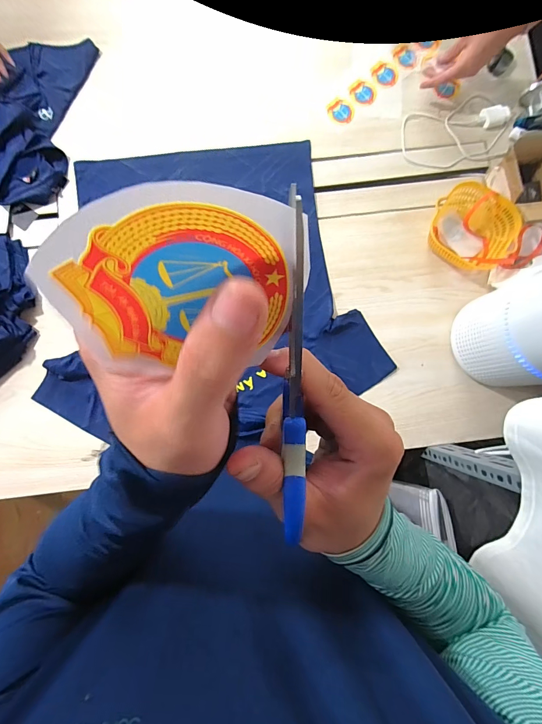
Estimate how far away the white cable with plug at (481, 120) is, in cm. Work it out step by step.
Edge pixels: (400, 147), (512, 117)
True span ≈ 26.8 cm
Span in pixels = √((512 - 400)² + (147 - 117)²) = 116 px
Focal length ≈ 340 px
Depth = focal length · true span / span in pixels = 340 · 26.8 / 116 = 78.6 cm
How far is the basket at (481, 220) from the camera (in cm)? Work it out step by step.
Edge pixels: (429, 227), (523, 227)
True span ≈ 20.4 cm
Span in pixels = 523 - 429 = 94 px
Depth = focal length · true span / span in pixels = 340 · 20.4 / 94 = 73.8 cm
